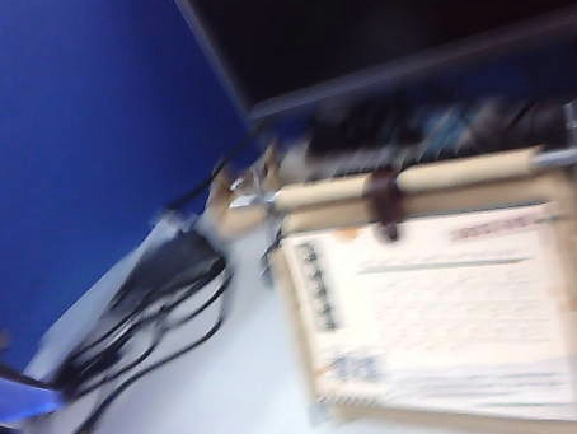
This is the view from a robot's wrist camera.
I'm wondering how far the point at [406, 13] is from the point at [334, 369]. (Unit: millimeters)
276 mm.

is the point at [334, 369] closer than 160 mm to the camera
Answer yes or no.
No.

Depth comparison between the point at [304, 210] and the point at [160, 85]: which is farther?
The point at [160, 85].

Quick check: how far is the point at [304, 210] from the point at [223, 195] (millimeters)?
415 mm.

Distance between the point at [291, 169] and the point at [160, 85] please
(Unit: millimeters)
203 mm.

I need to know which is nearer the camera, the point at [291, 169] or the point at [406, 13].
The point at [406, 13].

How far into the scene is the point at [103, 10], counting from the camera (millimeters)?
710 mm.

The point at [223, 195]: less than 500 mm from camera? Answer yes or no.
No.

